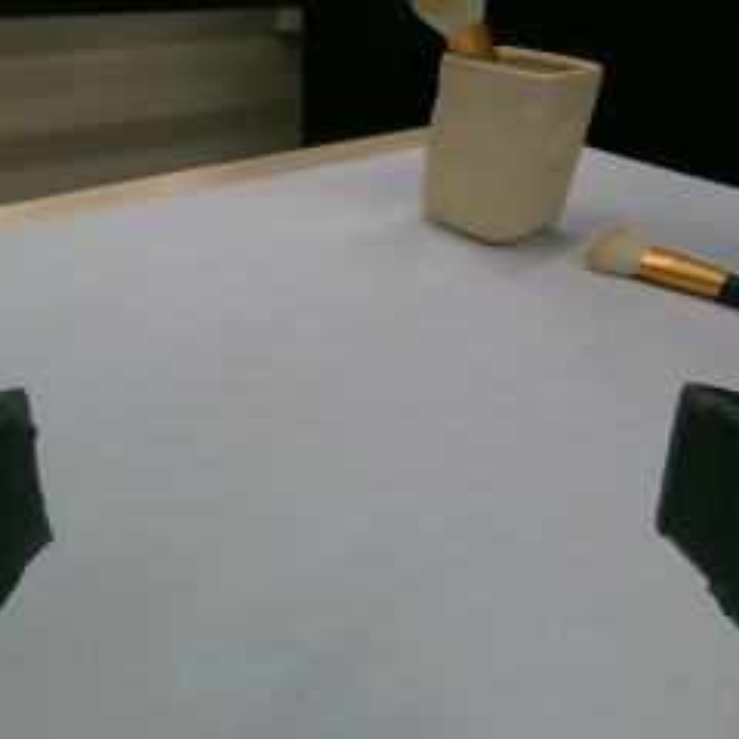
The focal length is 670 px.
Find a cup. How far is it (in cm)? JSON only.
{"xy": [512, 106], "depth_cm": 39.1}
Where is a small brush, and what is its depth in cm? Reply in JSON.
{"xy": [620, 254], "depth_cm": 40.9}
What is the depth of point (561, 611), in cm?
20.6
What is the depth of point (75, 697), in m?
0.18
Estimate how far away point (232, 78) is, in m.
1.74
